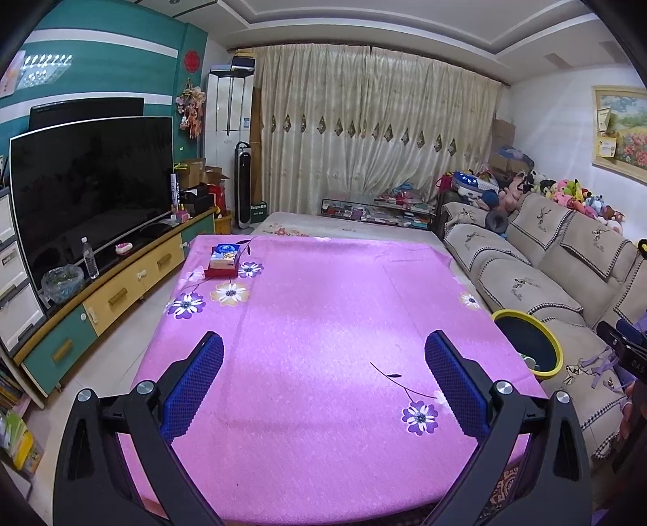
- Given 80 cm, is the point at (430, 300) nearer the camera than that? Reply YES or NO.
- YES
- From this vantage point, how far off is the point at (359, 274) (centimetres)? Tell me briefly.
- 51.1 cm.
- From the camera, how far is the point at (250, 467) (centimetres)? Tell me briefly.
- 17.2 cm or so.
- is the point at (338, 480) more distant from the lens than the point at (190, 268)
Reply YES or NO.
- NO
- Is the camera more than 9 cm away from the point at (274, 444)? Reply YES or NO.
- YES
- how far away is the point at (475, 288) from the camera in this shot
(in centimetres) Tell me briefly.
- It's roughly 148.1 cm from the lens.
